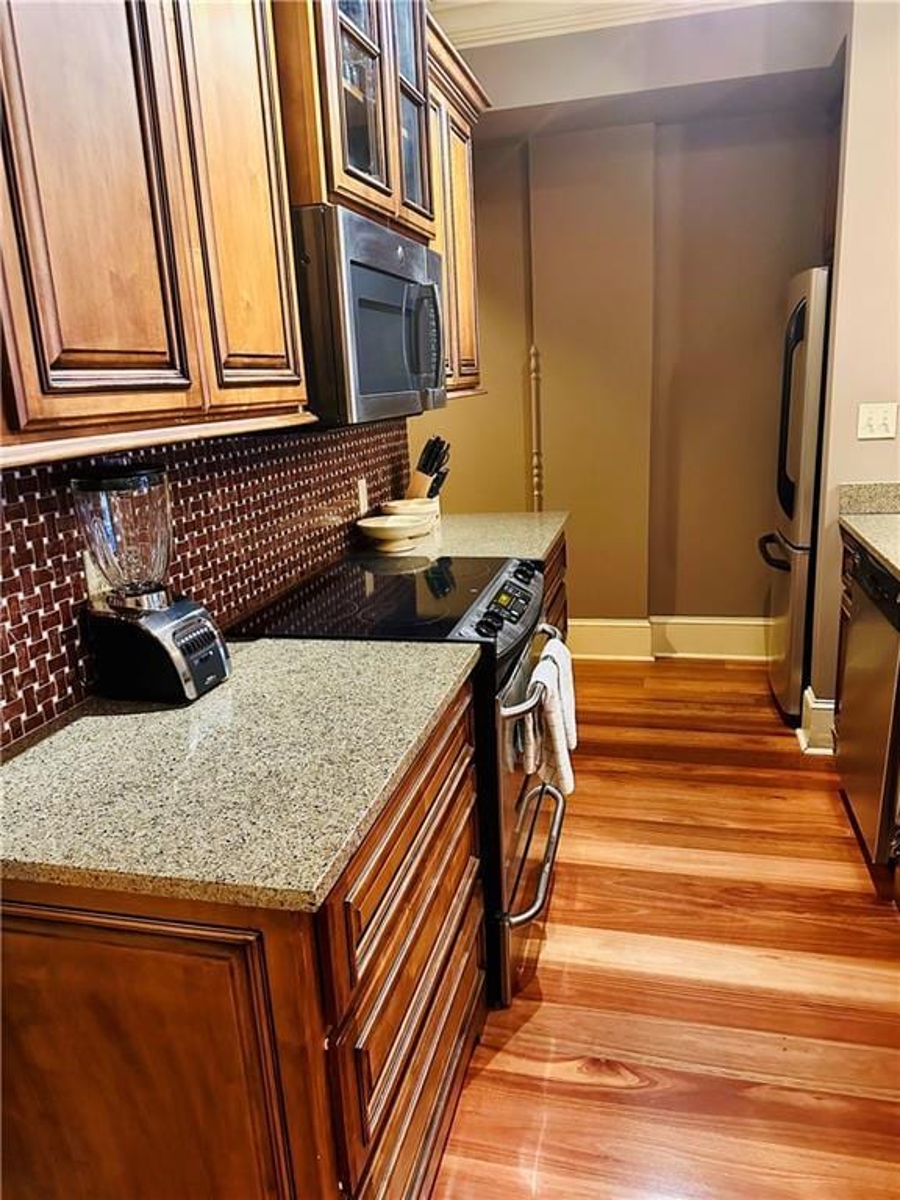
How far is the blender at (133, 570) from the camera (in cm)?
130.5
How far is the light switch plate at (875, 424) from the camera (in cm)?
274.4
